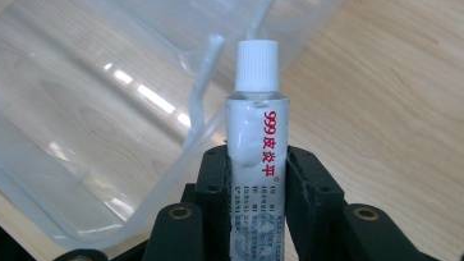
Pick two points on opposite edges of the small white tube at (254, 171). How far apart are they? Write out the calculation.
Physical size ≈ 1.8 cm
Edges: (232, 171), (284, 172)
Size in the image = √((284 - 232)² + (172 - 171)²) = 52 px
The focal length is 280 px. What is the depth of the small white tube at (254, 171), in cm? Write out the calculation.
Distance from the camera = focal length × physical size / size in the image = 280 × 1.8 / 52 = 9.7 cm
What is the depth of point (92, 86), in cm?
29.2
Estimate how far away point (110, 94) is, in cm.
29.0
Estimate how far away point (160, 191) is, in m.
0.266
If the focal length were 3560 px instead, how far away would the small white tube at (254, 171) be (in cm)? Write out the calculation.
Distance from the camera = focal length × physical size / size in the image = 3560 × 1.8 / 52 = 123.2 cm
